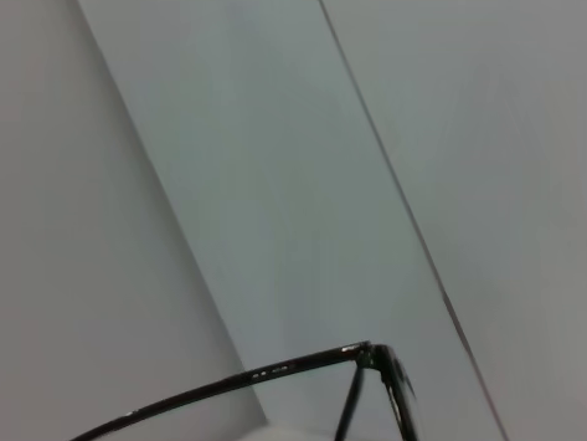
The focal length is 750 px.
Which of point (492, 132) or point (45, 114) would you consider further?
point (45, 114)

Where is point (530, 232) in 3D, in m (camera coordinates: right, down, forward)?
(0.150, 0.008, 0.483)

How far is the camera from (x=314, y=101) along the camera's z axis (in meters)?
0.595

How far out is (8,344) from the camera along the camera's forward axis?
79.7cm

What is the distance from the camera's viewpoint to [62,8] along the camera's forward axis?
89.0cm

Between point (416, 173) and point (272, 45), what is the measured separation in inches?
6.86

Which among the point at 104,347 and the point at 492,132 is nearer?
the point at 492,132

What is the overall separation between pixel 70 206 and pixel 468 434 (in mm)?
490

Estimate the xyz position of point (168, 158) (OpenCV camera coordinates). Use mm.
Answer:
(-147, -73, 878)

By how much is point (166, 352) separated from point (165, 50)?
35.2 cm

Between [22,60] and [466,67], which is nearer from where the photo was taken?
[466,67]

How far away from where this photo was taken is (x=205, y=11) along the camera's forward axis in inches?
26.55

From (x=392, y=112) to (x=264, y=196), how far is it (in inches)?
8.75

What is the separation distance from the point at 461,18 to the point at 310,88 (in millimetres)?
158

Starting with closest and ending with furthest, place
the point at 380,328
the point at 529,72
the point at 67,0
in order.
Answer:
the point at 529,72
the point at 380,328
the point at 67,0

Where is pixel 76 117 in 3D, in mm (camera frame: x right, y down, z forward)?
(-249, -118, 857)

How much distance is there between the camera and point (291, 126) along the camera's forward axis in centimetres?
63.4

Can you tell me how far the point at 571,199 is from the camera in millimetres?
450

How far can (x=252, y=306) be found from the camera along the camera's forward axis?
85.6cm

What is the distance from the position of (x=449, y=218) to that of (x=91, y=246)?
46.9 cm

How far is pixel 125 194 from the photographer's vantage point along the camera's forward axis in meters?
0.882

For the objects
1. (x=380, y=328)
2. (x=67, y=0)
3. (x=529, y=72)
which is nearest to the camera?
(x=529, y=72)

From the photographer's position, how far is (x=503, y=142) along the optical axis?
47.1 centimetres
